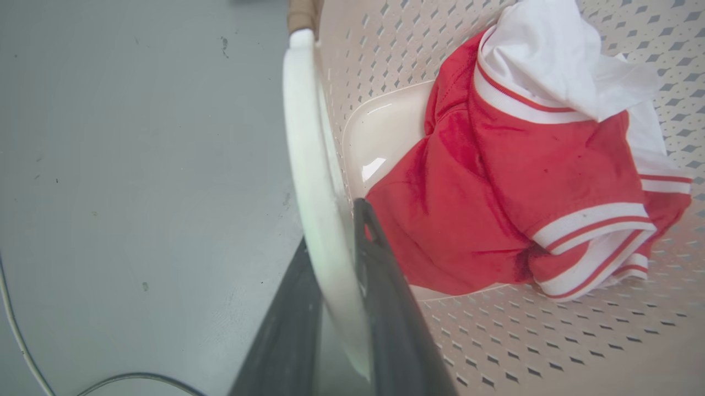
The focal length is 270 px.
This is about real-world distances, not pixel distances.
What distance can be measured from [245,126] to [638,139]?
316 millimetres

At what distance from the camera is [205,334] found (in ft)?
0.73

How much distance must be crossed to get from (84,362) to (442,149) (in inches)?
13.62

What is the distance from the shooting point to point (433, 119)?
0.734 feet

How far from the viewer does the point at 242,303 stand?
22.6 cm

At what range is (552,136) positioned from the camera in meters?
0.18

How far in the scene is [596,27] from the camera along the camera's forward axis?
200 millimetres

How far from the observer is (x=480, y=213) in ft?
0.61

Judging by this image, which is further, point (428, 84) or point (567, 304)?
point (428, 84)

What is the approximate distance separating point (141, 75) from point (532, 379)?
1.200 ft

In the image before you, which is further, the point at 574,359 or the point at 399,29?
the point at 399,29

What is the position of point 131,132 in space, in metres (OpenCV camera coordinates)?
(-0.199, -0.051, 0.237)

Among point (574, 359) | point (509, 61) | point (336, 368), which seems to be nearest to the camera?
point (574, 359)

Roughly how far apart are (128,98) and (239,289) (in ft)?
0.66

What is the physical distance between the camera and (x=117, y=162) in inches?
9.18

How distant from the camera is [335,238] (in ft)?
0.23

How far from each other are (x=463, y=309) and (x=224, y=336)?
0.19m

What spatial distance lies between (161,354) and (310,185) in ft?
0.83

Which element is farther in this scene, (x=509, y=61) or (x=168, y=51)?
(x=168, y=51)

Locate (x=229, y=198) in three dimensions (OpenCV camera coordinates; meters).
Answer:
(-0.107, 0.008, 0.235)

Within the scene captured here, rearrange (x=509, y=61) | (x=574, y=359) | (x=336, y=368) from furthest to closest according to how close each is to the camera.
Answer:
(x=336, y=368)
(x=509, y=61)
(x=574, y=359)

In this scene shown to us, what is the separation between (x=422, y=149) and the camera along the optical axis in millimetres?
213

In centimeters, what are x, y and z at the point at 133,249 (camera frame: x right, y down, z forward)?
(-18.9, 5.2, 22.6)
